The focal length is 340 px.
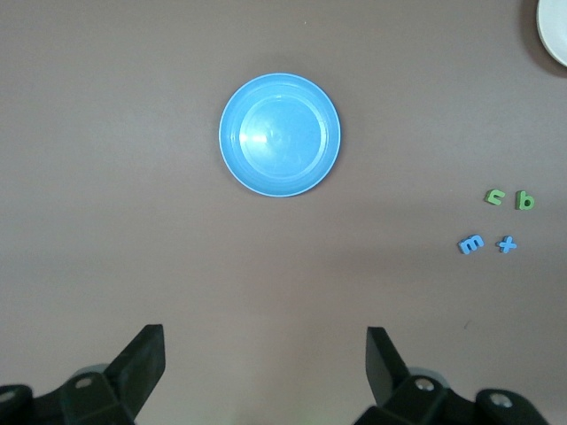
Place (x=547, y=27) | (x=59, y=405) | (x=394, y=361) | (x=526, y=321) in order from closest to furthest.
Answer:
(x=59, y=405) < (x=394, y=361) < (x=547, y=27) < (x=526, y=321)

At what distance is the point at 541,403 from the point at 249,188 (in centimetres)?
67.4

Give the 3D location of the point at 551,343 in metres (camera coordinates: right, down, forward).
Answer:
(0.486, 0.233, 0.625)

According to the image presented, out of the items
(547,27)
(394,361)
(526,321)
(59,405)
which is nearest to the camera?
(59,405)

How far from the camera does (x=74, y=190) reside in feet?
1.992

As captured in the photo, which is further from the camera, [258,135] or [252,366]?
[252,366]

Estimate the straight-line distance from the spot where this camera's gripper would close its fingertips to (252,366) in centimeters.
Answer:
53.4

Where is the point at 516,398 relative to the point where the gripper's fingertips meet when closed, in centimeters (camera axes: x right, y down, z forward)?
(7.4, -1.2, -7.0)

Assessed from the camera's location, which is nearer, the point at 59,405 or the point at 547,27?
the point at 59,405

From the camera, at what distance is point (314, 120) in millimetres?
573

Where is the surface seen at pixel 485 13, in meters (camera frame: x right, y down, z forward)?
(0.322, -0.327, 0.549)

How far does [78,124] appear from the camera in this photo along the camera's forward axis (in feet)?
1.938

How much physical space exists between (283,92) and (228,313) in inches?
15.89

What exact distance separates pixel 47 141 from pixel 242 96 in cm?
35.4

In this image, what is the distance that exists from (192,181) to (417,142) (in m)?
0.392

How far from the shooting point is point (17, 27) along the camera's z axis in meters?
0.571

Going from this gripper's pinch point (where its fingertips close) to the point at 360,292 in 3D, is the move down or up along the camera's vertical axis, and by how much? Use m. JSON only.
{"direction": "down", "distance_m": 0.076}

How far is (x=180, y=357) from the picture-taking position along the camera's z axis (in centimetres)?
64.9

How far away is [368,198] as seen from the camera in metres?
0.596

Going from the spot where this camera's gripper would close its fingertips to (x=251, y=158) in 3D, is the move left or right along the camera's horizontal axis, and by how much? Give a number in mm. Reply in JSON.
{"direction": "left", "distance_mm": 50}

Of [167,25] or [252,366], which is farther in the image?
[252,366]

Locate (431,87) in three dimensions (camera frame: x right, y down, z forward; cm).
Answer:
(24.2, -21.5, 56.7)

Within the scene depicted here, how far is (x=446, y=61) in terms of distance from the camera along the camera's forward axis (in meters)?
0.560

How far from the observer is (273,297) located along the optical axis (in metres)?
0.626

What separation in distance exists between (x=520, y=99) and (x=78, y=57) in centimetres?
74.5

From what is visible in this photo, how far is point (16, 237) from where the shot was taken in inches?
24.50

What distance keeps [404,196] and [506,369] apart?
0.383 metres
